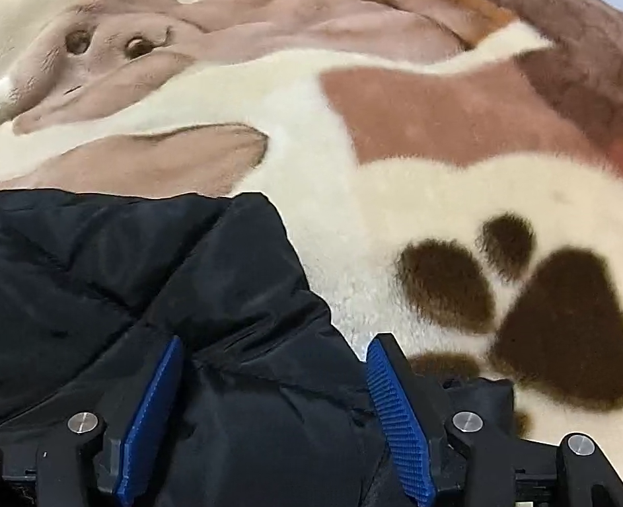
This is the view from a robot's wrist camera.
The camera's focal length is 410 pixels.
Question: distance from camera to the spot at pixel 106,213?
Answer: approximately 14 cm

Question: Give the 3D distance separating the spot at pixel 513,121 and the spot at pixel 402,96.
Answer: approximately 7 cm

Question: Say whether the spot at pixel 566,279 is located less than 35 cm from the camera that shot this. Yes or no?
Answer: yes

